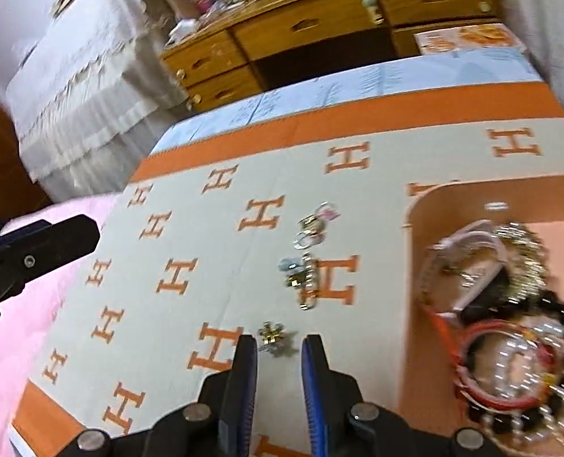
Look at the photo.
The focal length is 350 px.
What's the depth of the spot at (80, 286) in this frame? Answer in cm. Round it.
About 45 cm.
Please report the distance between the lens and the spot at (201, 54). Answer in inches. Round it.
I'd estimate 45 in.
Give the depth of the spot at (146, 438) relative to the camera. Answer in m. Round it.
I'd estimate 0.06 m.
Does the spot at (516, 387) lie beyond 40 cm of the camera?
no
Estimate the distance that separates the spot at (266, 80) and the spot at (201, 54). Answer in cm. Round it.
Approximately 26 cm.
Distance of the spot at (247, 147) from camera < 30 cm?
no
